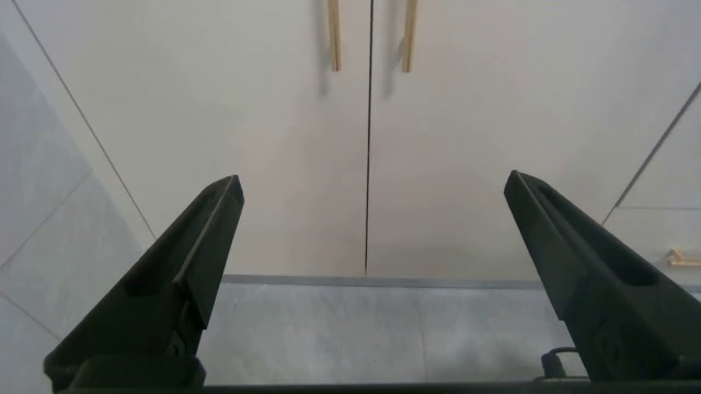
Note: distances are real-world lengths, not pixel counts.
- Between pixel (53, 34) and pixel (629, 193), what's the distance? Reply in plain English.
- Going straight from pixel (53, 34) to pixel (629, 193) covers 78.0 centimetres.
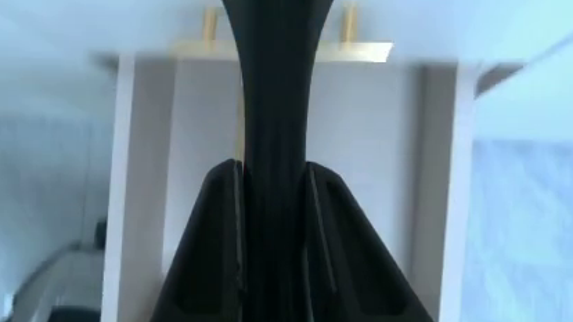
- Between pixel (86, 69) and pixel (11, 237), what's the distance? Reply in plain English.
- Going straight from pixel (86, 69) to pixel (11, 237) covers 70.6 centimetres.
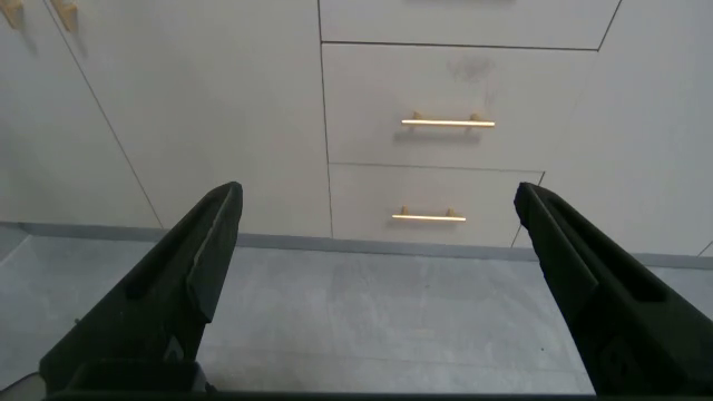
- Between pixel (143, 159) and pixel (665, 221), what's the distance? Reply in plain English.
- Going straight from pixel (143, 159) to pixel (665, 221) covers 110.1 centimetres.
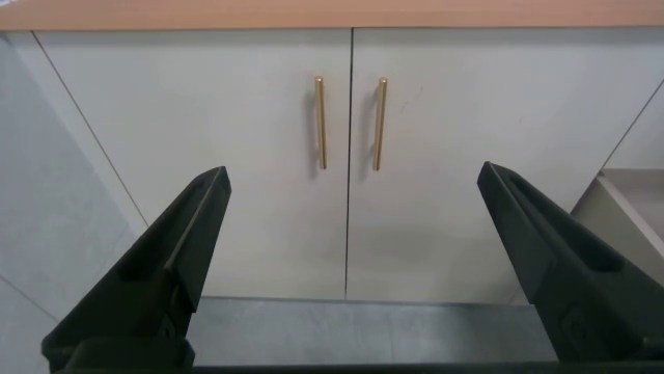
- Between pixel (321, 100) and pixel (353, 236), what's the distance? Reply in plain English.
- Going straight from pixel (321, 100) to pixel (353, 236) covers 28.1 centimetres.
